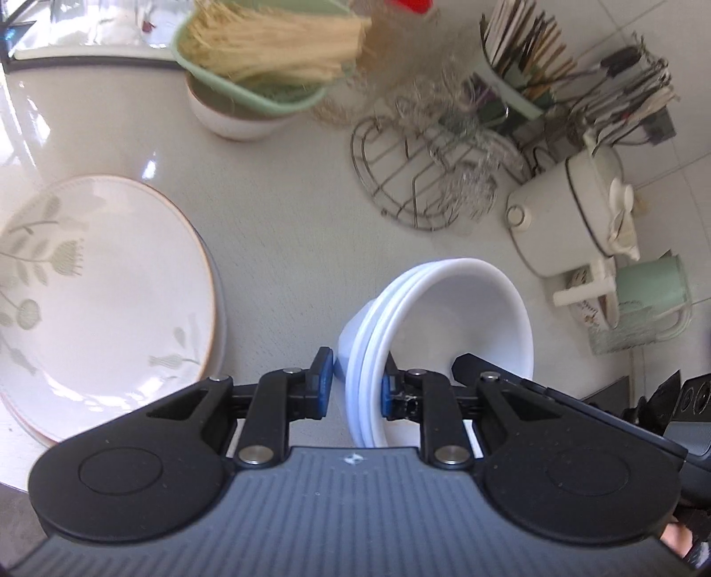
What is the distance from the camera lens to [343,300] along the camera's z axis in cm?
31.4

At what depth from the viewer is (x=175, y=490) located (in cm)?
4.4

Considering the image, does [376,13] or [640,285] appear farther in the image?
[640,285]

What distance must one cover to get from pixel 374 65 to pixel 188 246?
0.846 feet

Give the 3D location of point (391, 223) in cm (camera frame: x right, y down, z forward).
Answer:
(4.0, -6.2, 37.1)

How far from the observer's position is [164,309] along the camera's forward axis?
8.71 inches

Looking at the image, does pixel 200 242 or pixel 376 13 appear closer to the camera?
pixel 200 242

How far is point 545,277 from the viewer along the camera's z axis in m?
0.53

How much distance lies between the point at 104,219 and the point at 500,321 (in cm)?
29.1

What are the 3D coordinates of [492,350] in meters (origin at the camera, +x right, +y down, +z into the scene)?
(0.085, 0.045, 0.193)

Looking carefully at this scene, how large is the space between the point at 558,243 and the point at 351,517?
1.653 ft

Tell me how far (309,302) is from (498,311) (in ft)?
0.55

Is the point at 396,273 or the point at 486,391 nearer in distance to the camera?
the point at 486,391

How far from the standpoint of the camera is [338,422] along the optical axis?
27.5 cm

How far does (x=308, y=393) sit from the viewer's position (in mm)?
99

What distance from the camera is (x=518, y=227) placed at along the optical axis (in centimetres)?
46.1

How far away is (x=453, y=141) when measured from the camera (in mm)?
353

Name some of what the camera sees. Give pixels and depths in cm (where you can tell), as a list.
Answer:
- pale counter (284, 221): 30.6 cm
- floral plate (102, 289): 20.2 cm
- wire rack (413, 177)
- white pot (573, 213): 39.2 cm
- utensil holder (520, 58): 35.7 cm
- green mug (653, 292)
